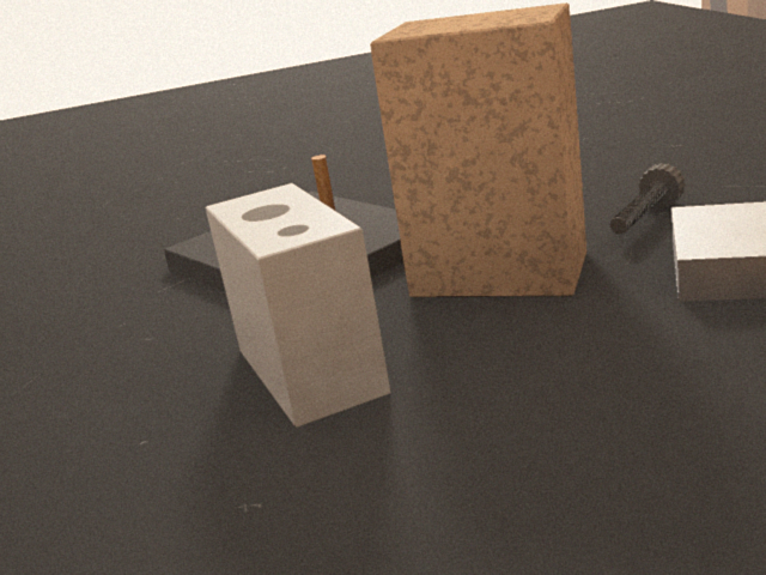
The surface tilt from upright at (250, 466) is 90°.
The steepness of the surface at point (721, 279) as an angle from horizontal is 90°.
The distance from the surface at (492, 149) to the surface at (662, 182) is 5 inches.
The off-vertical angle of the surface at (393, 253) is 0°.
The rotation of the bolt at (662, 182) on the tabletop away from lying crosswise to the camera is 55°.
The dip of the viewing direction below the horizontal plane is 23°.
